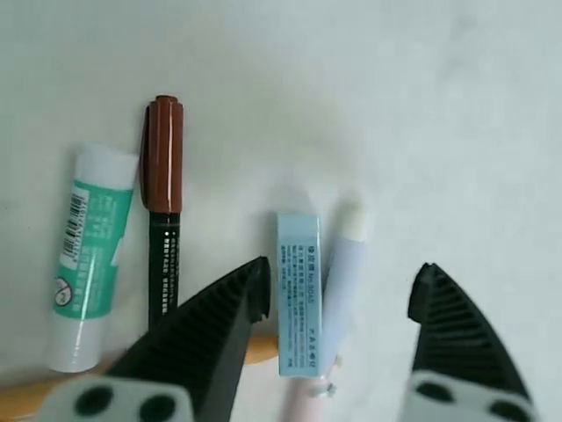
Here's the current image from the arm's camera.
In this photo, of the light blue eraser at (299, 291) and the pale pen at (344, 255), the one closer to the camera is the light blue eraser.
